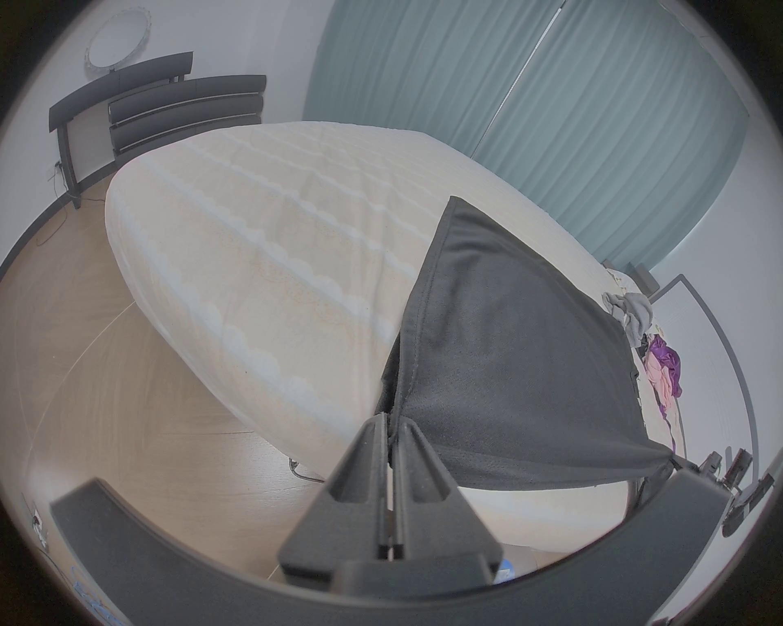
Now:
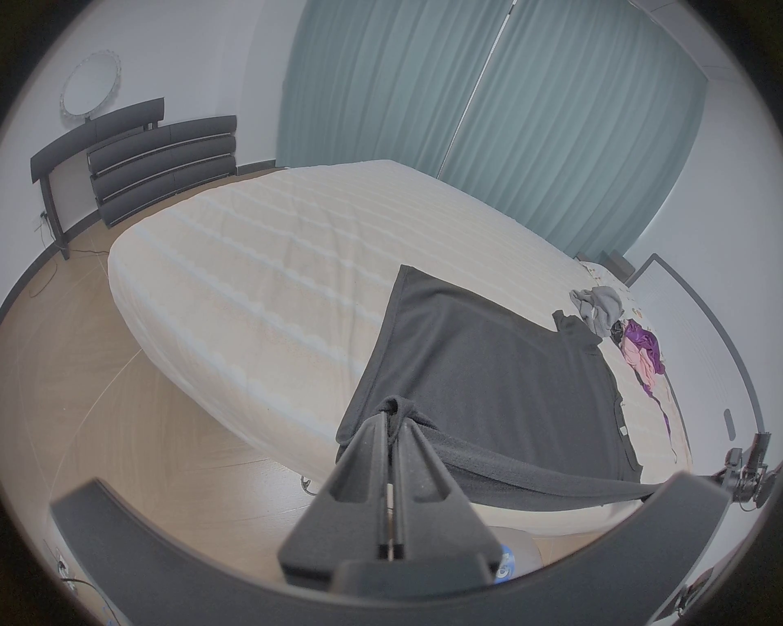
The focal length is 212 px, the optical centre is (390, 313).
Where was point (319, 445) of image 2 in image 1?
[311, 435]
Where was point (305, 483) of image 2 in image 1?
[292, 464]
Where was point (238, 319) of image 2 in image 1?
[229, 246]
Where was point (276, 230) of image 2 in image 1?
[295, 165]
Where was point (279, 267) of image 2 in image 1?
[293, 198]
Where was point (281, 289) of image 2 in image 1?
[291, 220]
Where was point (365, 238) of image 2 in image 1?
[398, 188]
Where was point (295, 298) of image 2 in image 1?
[308, 231]
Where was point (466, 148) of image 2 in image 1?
[504, 132]
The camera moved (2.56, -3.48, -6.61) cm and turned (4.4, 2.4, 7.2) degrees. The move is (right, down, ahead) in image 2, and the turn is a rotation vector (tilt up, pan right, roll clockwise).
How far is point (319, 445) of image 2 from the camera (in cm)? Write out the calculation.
In image 1: (311, 435)
Lens distortion: too large to triangulate
Depth ≈ 17.6 cm
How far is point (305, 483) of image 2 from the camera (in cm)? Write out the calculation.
In image 1: (292, 464)
Lens distortion: too large to triangulate
Depth ≈ 42.0 cm
